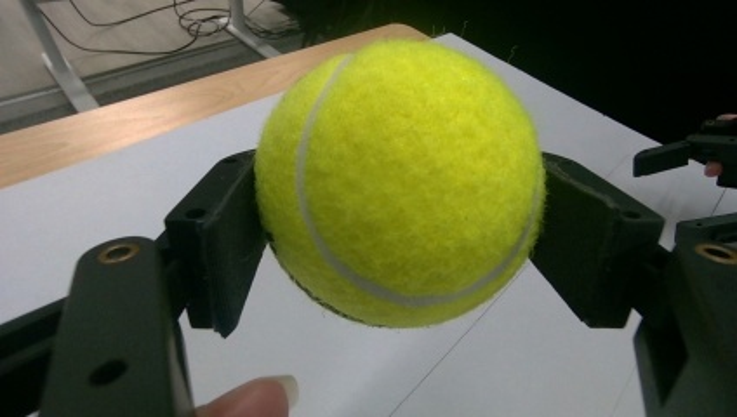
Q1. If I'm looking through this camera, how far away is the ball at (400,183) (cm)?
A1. 7.3 cm from the camera.

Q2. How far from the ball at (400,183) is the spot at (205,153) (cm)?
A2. Approximately 30.2 cm.

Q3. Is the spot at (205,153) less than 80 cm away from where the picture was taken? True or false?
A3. true

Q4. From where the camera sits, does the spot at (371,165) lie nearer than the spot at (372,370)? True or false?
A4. true

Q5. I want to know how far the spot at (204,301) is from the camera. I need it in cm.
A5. 8.0 cm from the camera.

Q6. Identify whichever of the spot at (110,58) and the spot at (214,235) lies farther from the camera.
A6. That would be the spot at (110,58).

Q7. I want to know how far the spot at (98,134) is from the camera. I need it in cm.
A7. About 36.2 cm.

